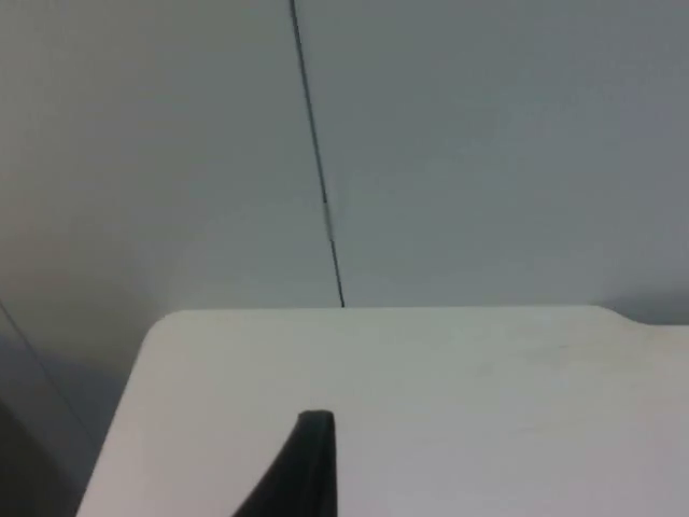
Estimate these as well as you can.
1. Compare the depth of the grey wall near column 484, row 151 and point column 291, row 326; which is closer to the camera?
the grey wall near column 484, row 151
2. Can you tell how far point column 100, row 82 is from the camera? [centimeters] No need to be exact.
approx. 53 cm
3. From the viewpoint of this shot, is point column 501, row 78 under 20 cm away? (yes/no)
no
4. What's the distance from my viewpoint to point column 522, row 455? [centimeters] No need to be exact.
approx. 58 cm
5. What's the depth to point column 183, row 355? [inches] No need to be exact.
approx. 27 in
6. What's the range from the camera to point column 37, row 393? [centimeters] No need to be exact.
approx. 86 cm
